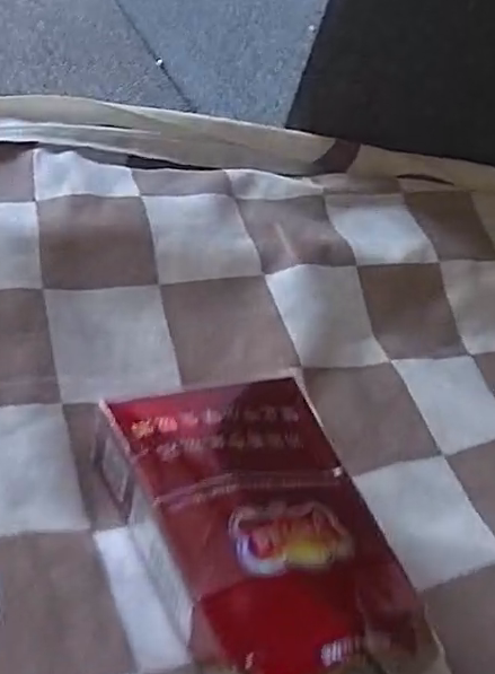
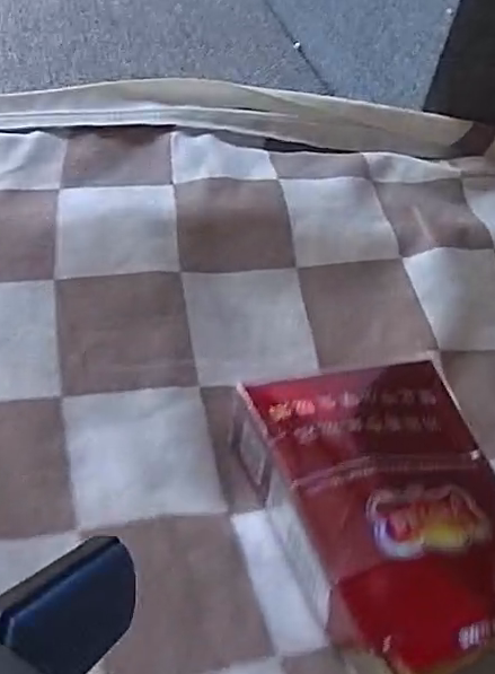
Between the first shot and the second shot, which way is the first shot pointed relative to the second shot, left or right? right
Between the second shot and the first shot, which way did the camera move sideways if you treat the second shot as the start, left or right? right
